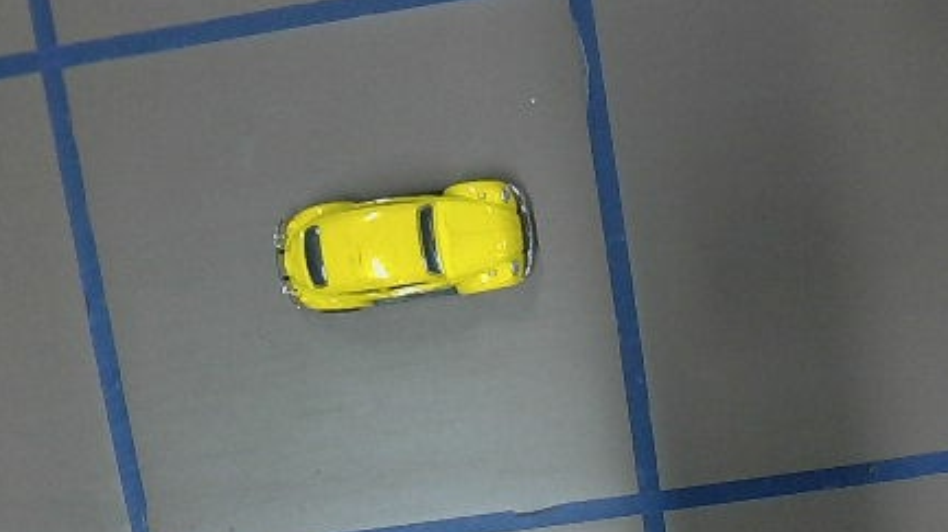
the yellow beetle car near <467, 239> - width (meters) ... 0.041
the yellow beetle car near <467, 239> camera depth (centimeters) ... 43.2
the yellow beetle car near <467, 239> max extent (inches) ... 4.5
